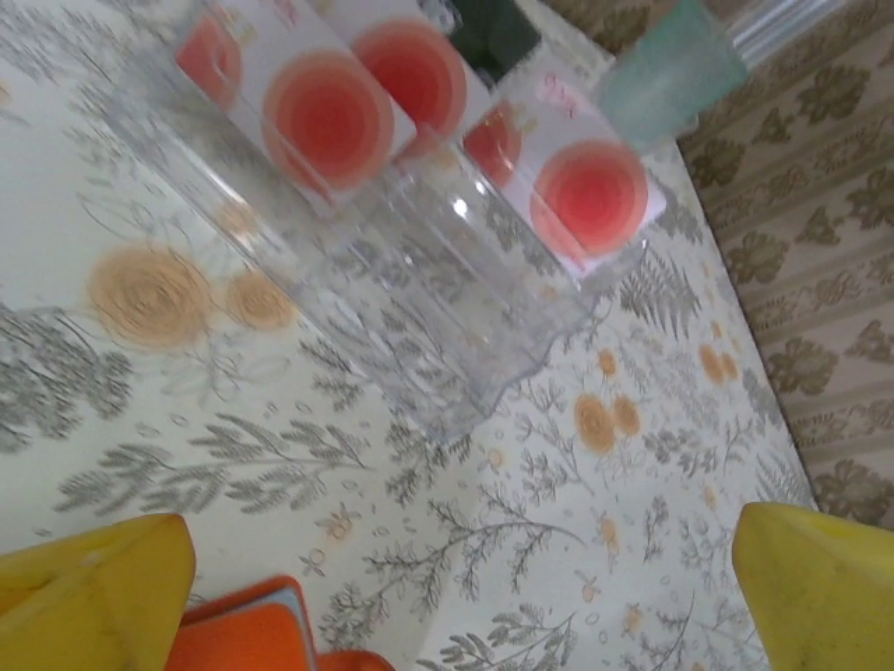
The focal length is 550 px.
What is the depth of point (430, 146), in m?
0.232
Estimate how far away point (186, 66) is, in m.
0.212
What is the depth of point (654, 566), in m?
0.334
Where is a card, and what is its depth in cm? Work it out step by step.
Pixel: (266, 59)
Edges: (246, 136), (344, 43)
Size in pixels = sqrt((344 - 246)^2 + (136 - 43)^2) = 135 px
Physical size: about 5.5 cm
Distance = focal length * physical size / size in pixels = 550 * 5.5 / 135 = 22.4 cm
